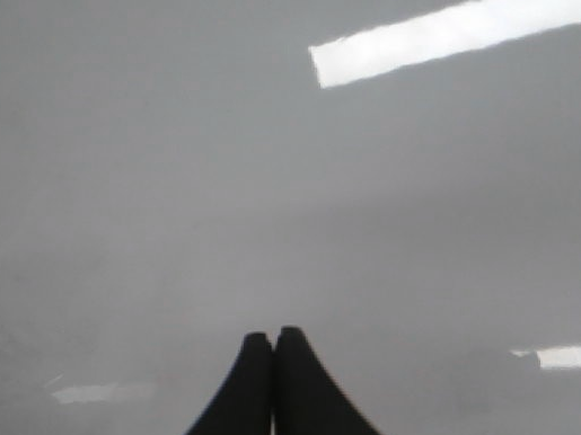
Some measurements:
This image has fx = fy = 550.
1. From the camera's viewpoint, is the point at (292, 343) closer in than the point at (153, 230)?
Yes.
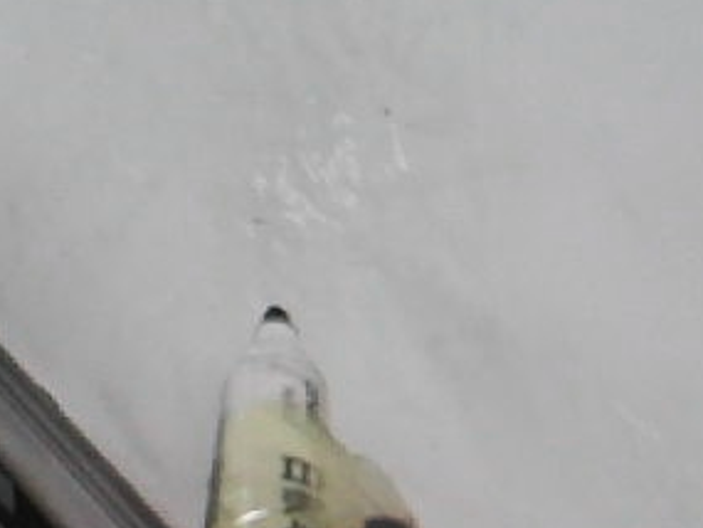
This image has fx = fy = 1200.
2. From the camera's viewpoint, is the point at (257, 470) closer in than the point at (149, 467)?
Yes.
